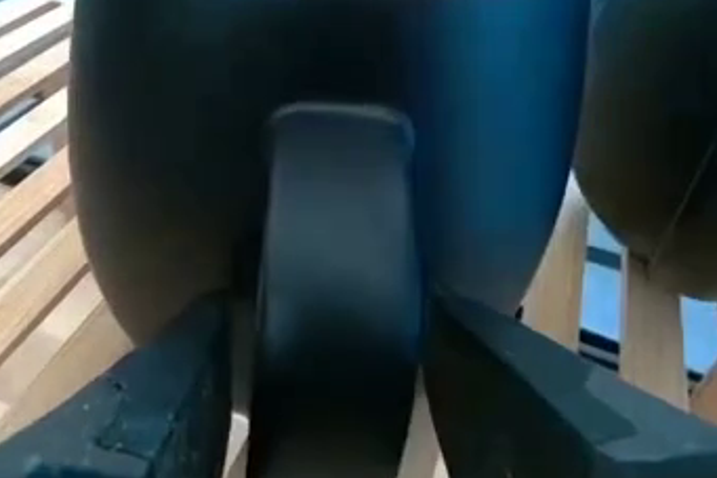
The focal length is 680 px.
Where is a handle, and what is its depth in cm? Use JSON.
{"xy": [339, 276], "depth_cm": 8.3}
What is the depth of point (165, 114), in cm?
10.6
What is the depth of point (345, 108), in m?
0.099
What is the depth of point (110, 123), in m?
0.113
